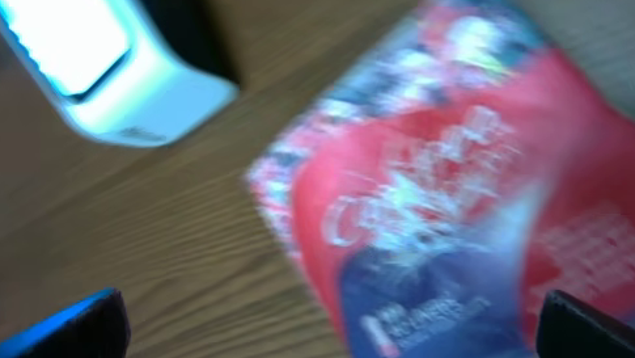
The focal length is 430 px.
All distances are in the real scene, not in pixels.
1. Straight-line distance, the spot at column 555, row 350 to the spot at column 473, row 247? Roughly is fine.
5 centimetres.
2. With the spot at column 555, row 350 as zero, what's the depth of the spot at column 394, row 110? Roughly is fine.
6 centimetres.
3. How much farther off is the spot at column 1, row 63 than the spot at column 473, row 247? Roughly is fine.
31 centimetres.
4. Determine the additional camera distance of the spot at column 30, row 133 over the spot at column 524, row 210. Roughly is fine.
29 centimetres.
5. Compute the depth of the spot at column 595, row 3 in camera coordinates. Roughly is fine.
16 centimetres.
